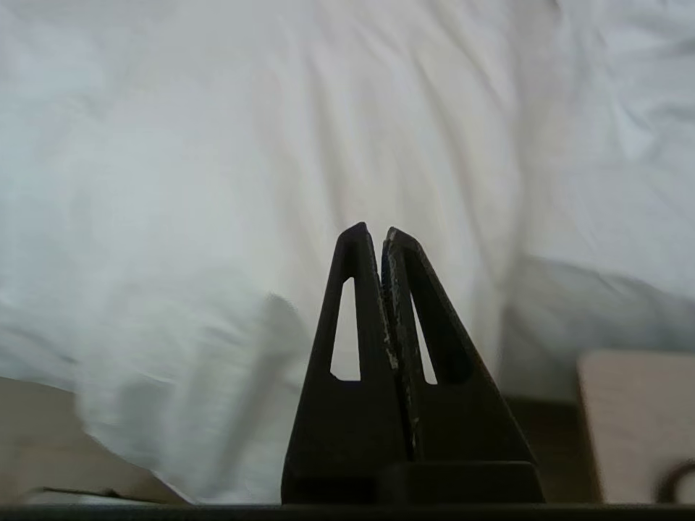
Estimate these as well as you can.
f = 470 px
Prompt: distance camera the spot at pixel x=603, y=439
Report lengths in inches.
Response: 12.8 in.

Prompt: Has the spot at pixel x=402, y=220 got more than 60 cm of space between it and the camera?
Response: No.

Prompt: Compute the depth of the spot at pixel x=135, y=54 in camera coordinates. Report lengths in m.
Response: 0.481 m.

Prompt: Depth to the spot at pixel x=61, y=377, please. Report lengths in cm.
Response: 46.2 cm.

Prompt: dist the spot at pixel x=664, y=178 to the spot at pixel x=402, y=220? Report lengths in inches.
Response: 9.0 in.

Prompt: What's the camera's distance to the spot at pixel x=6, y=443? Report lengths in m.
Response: 0.891 m.

